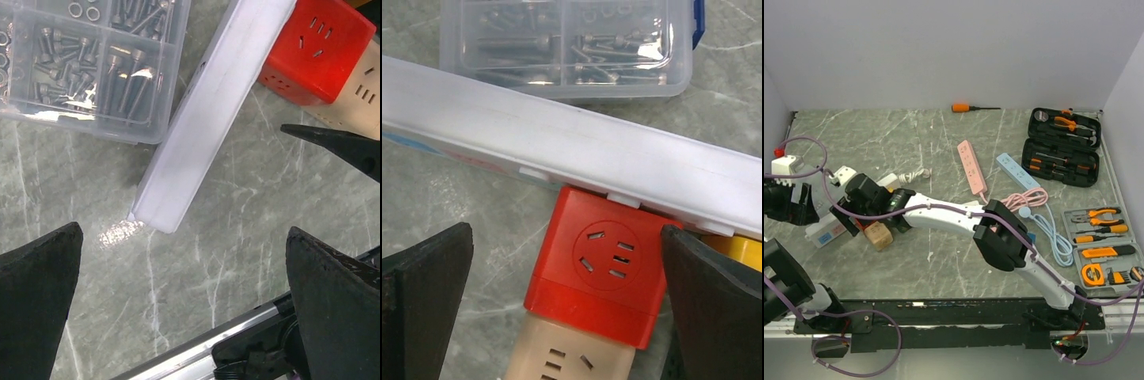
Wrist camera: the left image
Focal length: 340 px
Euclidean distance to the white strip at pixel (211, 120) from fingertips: 8.3cm
